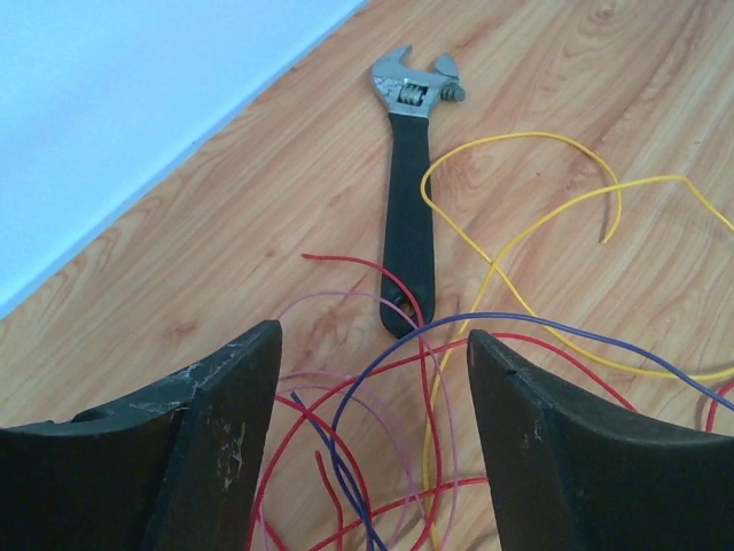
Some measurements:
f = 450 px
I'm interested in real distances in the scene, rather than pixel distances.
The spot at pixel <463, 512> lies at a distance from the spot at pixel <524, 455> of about 3 in.
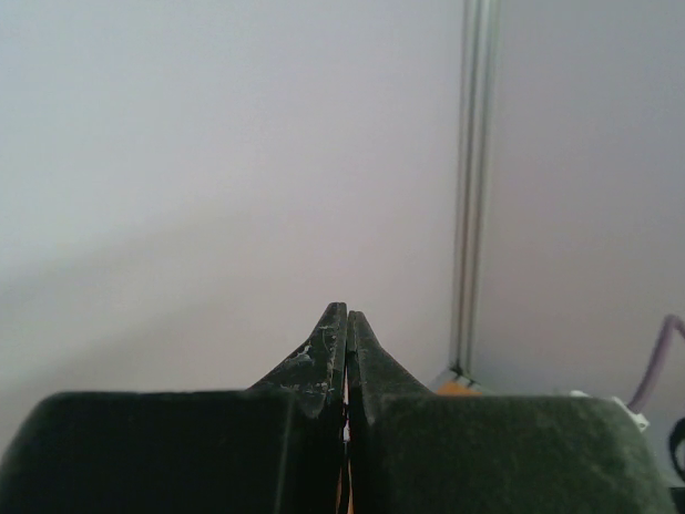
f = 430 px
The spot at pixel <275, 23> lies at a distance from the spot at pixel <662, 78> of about 18 in.
